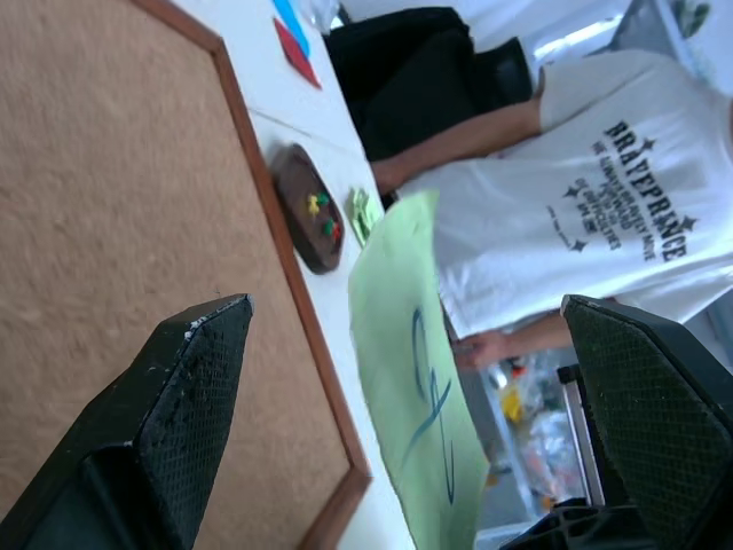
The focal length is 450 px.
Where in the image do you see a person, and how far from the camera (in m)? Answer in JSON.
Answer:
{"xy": [594, 207], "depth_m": 0.866}

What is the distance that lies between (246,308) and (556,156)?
90.4 cm

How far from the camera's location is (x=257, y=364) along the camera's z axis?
21.3cm

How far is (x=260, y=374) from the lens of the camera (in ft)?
0.70

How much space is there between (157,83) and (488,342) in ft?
2.56

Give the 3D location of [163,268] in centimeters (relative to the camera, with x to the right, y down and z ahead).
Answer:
(-7.9, -0.3, 17.3)

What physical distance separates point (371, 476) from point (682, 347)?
24.3cm

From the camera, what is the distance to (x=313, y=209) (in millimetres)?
342

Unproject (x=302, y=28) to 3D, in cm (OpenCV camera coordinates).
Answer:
(-7.6, -29.4, 52.5)

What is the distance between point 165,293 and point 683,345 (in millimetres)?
161

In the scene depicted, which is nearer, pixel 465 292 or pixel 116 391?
pixel 116 391

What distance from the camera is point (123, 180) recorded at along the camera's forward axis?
0.17 meters

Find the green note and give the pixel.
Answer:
(411, 391)

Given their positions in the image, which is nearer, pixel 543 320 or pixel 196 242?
pixel 196 242

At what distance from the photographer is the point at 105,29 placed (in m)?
0.19

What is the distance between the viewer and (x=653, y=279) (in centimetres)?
86.1

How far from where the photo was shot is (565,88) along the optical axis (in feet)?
2.84

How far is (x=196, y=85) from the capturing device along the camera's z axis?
24.3 cm
